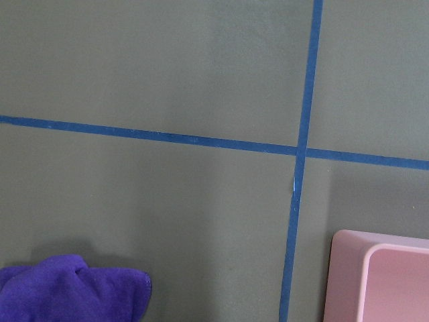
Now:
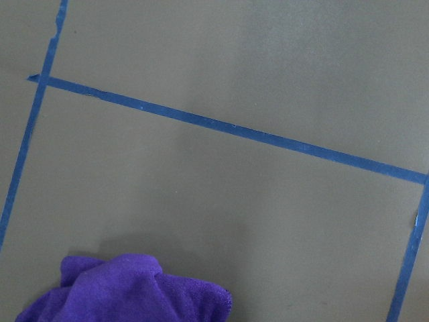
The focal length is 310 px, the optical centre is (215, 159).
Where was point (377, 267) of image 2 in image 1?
[269, 231]
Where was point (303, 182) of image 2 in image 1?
[197, 169]
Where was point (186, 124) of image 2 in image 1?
[91, 135]
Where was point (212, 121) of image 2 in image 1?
[113, 129]
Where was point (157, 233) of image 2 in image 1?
[80, 234]
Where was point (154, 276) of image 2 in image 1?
[76, 270]
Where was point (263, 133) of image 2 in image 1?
[157, 133]
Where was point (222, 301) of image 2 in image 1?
[140, 282]
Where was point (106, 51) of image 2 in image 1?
[11, 82]
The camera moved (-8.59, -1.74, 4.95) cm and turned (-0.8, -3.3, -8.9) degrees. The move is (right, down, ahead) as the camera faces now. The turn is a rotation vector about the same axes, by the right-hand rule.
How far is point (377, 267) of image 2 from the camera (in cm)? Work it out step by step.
Same point in image 1: (269, 231)
Lens distortion: small
With the camera's turn undone = (269, 231) rotated by (0.8, 3.3, 8.9) degrees = (276, 236)
Parallax in x = 276 - 377 = -101 px
Pixels from centre = 276 - 215 = 61 px
Depth = (focal length * move right - pixels from centre * move ahead) / parallax = (310 * (-8.59) - 61 * 4.95) / (-101) = (-2662.9 - 301.95) / (-101) = -2964.85 / (-101) = 29.4 cm
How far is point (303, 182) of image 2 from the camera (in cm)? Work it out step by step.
Same point in image 1: (197, 169)
Lens distortion: small
With the camera's turn undone = (197, 169) rotated by (0.8, 3.3, 8.9) degrees = (214, 163)
Parallax in x = 214 - 303 = -89 px
Pixels from centre = 214 - 215 = -1 px
Depth = (focal length * move right - pixels from centre * move ahead) / parallax = (310 * (-8.59) - (-1) * 4.95) / (-89) = (-2662.9 - (-4.95)) / (-89) = -2657.95 / (-89) = 29.9 cm
